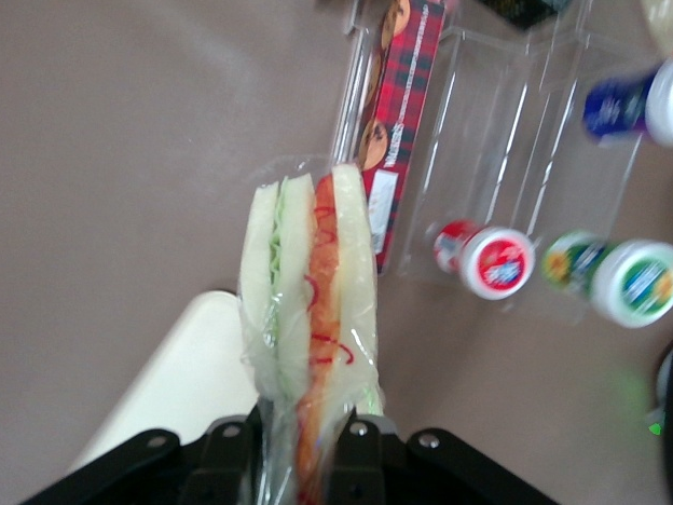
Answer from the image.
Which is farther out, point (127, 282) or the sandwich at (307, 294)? point (127, 282)
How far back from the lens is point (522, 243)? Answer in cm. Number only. 32.8
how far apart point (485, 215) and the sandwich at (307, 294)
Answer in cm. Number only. 39.3
